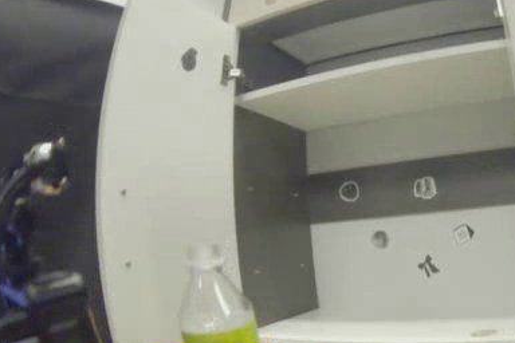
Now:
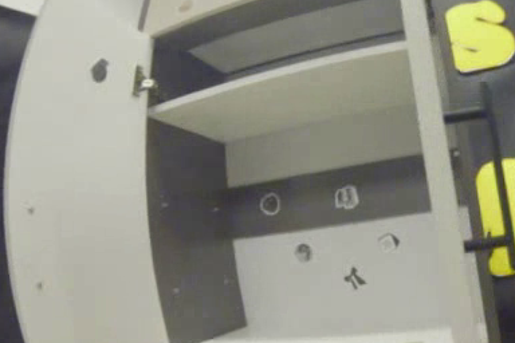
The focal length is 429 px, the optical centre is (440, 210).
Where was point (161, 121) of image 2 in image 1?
[248, 109]
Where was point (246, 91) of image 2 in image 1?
[330, 84]
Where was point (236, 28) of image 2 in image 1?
[321, 22]
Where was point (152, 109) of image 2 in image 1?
[239, 97]
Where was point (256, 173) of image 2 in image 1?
[336, 161]
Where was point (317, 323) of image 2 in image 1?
[389, 308]
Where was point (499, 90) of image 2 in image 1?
out of view
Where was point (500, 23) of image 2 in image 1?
out of view
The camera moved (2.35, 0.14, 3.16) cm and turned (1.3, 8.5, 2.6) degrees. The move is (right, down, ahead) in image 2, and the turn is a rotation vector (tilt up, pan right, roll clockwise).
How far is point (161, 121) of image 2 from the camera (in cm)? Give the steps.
In image 1: (248, 109)
Lens distortion: too large to triangulate
Depth by eye ≈ 62.3 cm
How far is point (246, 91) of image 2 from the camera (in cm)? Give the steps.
In image 1: (330, 84)
Lens distortion: too large to triangulate
Depth by eye ≈ 60.4 cm
